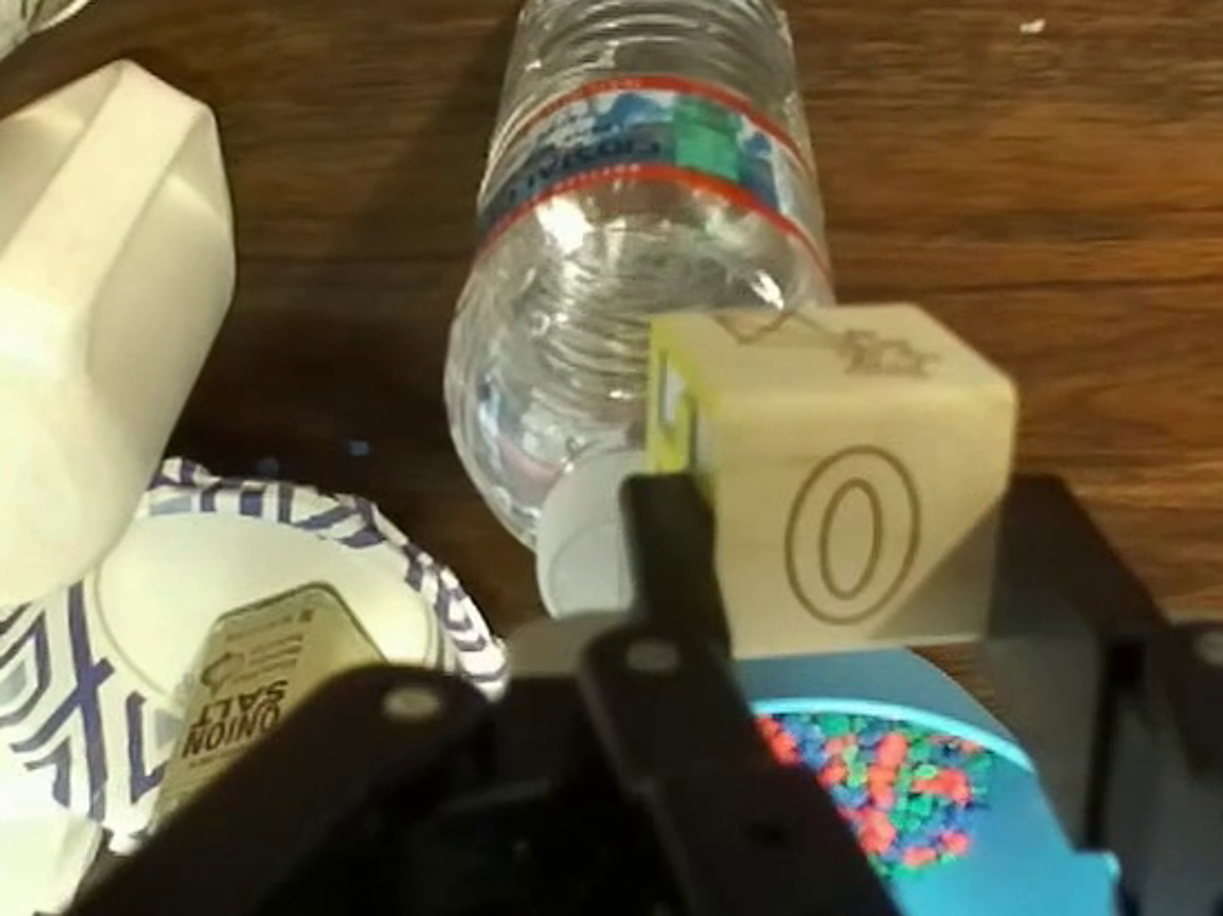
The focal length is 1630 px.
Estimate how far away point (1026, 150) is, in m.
0.40
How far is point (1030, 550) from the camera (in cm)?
15.4
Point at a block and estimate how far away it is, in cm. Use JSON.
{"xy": [828, 407], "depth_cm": 15.6}
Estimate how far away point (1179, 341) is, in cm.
42.2
